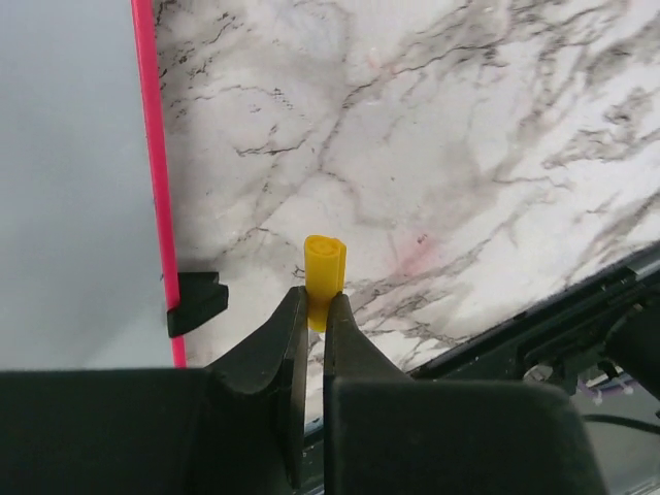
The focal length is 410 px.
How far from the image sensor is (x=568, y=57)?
19.6 cm

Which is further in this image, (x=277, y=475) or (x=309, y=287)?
(x=309, y=287)

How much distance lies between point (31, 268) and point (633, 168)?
1.032 ft

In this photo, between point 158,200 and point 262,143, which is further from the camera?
point 262,143

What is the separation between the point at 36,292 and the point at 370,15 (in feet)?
0.511

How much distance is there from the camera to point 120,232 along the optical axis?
0.454 ft

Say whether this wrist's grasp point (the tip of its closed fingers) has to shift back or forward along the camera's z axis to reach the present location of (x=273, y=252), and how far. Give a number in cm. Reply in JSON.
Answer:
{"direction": "forward", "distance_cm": 5.5}

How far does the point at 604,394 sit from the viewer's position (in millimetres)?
398

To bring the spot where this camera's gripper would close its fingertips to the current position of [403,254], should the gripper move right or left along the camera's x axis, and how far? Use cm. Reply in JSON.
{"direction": "right", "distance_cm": 4.7}

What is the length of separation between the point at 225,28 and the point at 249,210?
0.075 m

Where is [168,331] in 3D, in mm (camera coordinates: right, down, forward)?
(-68, 33, 168)

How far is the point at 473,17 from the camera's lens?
17.2 centimetres

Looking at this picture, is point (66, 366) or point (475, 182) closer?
point (66, 366)

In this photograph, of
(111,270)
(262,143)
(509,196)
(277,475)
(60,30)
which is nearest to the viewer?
(277,475)

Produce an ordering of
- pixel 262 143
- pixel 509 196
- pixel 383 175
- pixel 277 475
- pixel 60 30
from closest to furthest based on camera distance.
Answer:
pixel 277 475 → pixel 60 30 → pixel 262 143 → pixel 383 175 → pixel 509 196

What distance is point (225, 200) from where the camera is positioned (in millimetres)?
182

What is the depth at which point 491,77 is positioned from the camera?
0.189 m

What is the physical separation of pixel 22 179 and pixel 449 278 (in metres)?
0.217

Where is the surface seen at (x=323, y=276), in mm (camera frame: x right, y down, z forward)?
(-3, 8, 130)

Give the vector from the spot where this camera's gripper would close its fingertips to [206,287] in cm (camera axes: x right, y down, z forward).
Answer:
(-5.0, -0.3, 3.3)

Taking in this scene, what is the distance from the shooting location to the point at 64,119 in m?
0.111

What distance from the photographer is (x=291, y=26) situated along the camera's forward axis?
0.153 meters

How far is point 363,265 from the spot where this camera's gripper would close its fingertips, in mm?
82

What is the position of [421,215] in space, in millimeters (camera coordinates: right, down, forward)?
(48, -20, 220)

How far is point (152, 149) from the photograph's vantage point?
13.3 cm

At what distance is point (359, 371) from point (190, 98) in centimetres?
12.9

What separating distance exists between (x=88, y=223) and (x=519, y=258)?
242 mm
